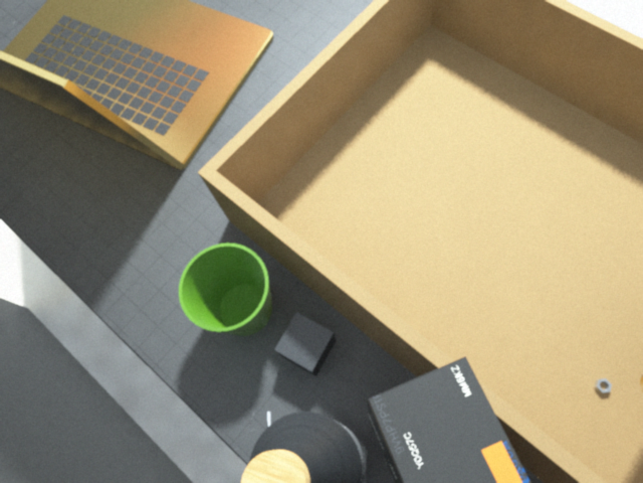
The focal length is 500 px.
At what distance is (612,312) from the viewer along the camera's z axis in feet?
1.749

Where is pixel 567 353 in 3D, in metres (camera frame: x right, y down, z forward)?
(0.254, 0.116, 0.522)

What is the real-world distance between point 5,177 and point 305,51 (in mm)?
438

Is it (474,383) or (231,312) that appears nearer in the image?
(474,383)

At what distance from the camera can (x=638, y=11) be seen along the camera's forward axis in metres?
1.753

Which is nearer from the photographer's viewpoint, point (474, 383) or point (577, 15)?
point (474, 383)

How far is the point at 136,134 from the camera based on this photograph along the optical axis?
21.09 inches

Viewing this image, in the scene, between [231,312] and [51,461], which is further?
[51,461]

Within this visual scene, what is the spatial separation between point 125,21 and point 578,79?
2.038ft

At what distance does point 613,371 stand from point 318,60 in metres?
0.444

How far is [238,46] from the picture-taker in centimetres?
70.1

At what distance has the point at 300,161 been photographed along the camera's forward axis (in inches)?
24.99

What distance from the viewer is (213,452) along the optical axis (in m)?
1.352

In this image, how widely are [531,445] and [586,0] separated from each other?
189.4 centimetres

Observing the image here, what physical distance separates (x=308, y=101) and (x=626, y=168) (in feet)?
1.245

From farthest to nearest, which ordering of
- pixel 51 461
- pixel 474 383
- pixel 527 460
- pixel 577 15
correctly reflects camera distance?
1. pixel 51 461
2. pixel 577 15
3. pixel 527 460
4. pixel 474 383

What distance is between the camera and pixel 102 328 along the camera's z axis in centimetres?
150.7

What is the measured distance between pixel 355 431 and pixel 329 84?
1.244ft

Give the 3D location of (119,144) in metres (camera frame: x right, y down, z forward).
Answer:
(-0.270, -0.129, 0.673)

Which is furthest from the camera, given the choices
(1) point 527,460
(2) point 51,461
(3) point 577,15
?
(2) point 51,461

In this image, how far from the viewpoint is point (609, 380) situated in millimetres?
509

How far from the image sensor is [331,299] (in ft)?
1.746

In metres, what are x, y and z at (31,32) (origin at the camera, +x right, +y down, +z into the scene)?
(-0.429, -0.309, 0.747)
